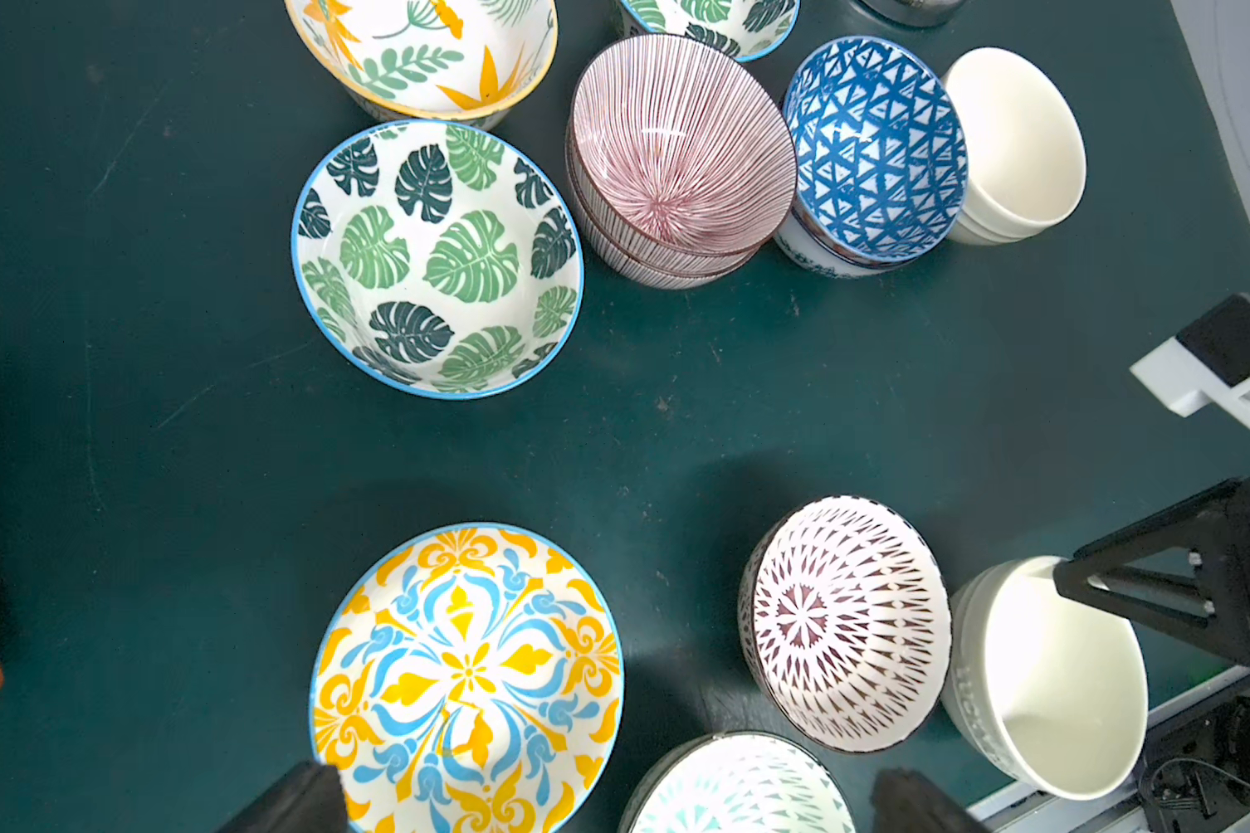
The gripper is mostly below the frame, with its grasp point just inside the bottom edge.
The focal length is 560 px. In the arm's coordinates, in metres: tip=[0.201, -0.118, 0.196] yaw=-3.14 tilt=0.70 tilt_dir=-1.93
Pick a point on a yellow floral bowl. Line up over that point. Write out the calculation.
Yellow floral bowl: pixel (464, 694)
Where the gripper would land: (500, 667)
Gap right in the image: about -0.016 m
Gap up in the image: about -0.011 m
Image right, in the arm's axes = (cos(yaw), sin(yaw)) = (cos(-3.14), sin(-3.14)) = (-1.000, -0.002)
Image up, in the arm's axes = (-sin(yaw), cos(yaw)) = (0.002, -1.000)
Move = gap right * image right + gap up * image up = -0.016 * (-1.000, -0.002) + (-0.011) * (0.002, -1.000) = (0.016, 0.011) m
New position = tip + move = (0.201, -0.118) + (0.016, 0.011) = (0.217, -0.107) m
Distance to move = sqrt(0.016^2 + 0.011^2) = 0.019 m
Lined up to begin with (within 0.02 m)? 0.019 < 0.02, so yes
